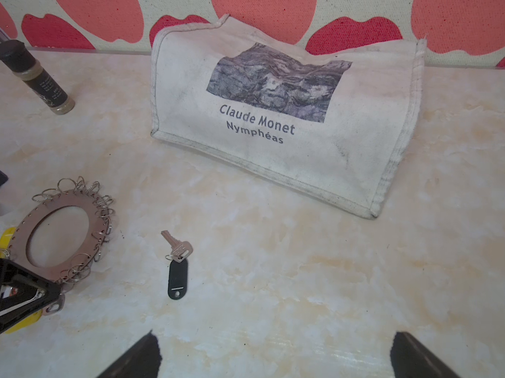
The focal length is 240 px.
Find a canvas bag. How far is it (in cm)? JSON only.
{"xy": [301, 116], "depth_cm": 29.0}
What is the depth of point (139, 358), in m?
0.082
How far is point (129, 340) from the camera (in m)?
0.274
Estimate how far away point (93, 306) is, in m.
0.294
